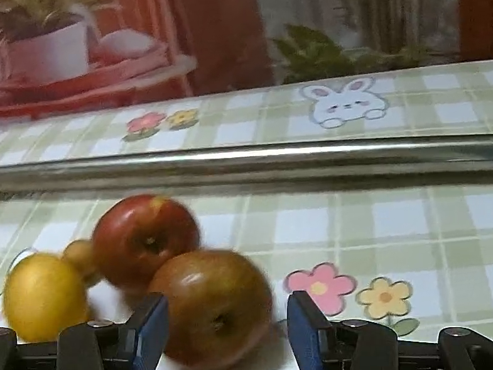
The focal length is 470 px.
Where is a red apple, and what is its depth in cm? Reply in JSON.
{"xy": [142, 230], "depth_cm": 26.9}
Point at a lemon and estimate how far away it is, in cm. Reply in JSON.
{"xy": [45, 301], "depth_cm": 24.8}
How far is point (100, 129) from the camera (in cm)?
48.8
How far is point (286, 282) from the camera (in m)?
0.279
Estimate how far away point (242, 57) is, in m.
0.673
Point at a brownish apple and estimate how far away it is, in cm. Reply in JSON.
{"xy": [219, 298], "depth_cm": 22.0}
